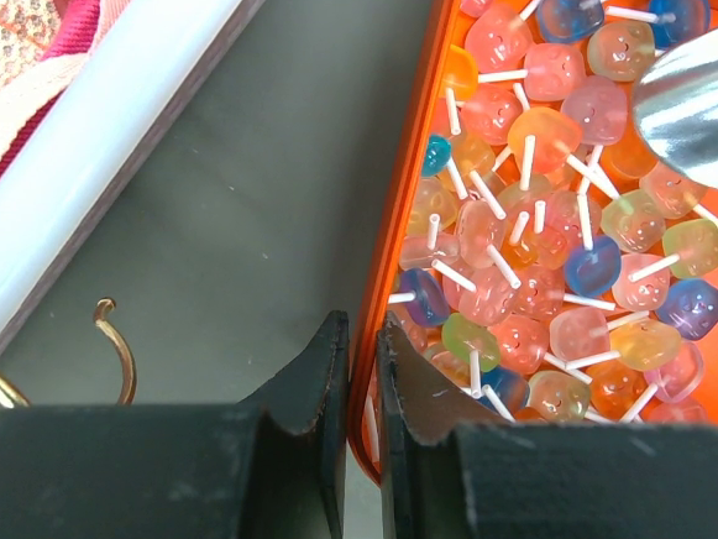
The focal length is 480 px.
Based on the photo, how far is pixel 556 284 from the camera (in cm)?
17.3

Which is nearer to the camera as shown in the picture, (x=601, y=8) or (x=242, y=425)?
(x=242, y=425)

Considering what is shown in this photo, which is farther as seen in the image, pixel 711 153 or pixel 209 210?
pixel 209 210

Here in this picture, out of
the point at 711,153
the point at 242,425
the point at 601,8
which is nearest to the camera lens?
the point at 242,425

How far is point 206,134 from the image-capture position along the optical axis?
176mm

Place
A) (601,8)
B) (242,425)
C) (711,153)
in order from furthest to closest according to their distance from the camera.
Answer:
(601,8) → (711,153) → (242,425)

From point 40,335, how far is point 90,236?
0.041 metres

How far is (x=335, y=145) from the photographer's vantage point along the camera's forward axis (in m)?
0.178

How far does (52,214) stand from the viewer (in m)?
0.073

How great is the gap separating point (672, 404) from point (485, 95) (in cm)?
13.2

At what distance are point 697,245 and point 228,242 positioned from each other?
0.560 ft

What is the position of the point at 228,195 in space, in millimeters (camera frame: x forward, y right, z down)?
(178, -48, -27)

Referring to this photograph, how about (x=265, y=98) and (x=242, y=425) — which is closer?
(x=242, y=425)

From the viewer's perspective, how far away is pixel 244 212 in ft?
0.584

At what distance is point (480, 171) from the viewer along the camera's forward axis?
0.168m

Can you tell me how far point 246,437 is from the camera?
0.038 m

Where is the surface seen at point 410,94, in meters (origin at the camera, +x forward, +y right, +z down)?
(0.173, 0.019, -0.063)

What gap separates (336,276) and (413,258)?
0.030 meters

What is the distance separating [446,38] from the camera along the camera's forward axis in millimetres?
126

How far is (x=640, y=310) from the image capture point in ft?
0.573

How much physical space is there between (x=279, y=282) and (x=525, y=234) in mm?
91

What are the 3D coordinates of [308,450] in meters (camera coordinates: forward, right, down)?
(0.061, -0.006, 0.023)

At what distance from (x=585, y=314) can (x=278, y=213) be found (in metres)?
0.118
